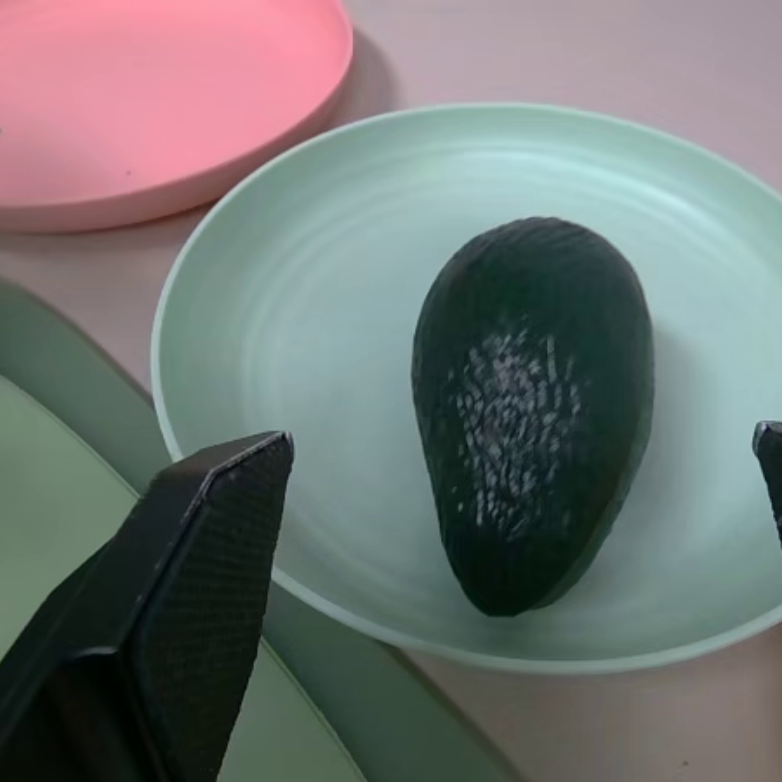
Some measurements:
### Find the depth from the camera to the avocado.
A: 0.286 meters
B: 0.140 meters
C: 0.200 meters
B

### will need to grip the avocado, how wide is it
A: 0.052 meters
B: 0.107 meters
A

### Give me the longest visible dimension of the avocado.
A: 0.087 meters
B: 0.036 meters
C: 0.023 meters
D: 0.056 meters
A

